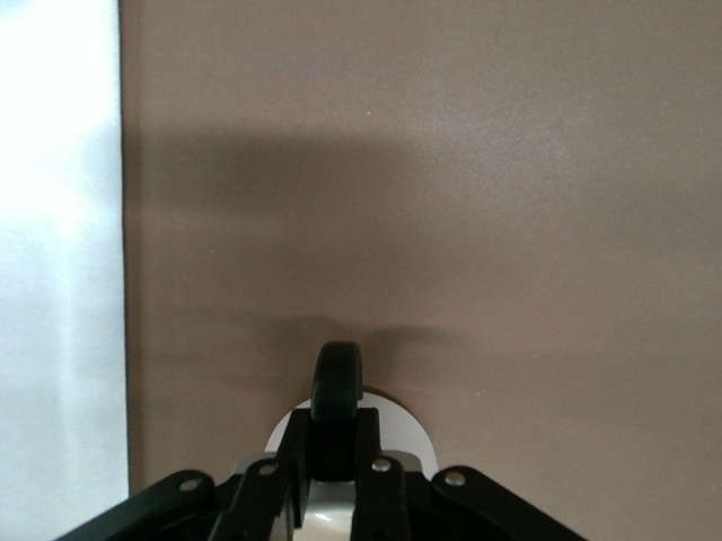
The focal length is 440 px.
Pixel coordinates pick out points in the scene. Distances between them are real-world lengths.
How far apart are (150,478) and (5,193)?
0.17 meters

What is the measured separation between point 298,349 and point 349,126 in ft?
0.37

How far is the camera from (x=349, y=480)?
143 mm

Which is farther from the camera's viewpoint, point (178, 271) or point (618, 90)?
point (178, 271)

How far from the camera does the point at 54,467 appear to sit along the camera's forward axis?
9.69 inches

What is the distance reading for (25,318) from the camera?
0.733 ft

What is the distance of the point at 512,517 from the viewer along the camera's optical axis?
95 millimetres

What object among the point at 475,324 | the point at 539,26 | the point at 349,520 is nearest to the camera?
the point at 349,520

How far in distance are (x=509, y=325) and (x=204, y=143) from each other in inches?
6.62

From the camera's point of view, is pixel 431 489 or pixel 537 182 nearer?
pixel 431 489

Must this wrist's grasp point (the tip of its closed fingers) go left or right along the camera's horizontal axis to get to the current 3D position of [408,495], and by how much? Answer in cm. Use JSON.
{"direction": "right", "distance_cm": 2.2}

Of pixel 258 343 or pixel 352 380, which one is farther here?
pixel 258 343

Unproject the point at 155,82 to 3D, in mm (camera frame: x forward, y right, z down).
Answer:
(194, -93, -85)

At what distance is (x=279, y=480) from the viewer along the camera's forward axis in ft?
0.37

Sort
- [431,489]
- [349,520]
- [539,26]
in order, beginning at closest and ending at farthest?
[431,489] < [349,520] < [539,26]

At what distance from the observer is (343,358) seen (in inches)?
6.35

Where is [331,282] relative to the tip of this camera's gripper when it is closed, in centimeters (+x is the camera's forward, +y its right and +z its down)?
(4.9, -0.5, -5.5)

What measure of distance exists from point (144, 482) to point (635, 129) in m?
0.31

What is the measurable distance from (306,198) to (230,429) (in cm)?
13.3

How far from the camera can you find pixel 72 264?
0.705 ft

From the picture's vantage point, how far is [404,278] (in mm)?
211

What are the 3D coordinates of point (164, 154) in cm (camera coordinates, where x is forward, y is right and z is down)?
(20.1, -9.3, -5.5)

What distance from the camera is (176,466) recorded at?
0.801 feet

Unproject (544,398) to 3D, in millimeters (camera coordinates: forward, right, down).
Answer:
(223, 93, 65)

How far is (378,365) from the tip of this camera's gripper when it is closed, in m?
0.06

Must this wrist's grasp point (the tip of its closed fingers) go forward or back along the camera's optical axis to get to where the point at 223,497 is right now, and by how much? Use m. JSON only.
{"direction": "back", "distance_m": 0.051}

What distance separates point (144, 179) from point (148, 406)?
121 millimetres
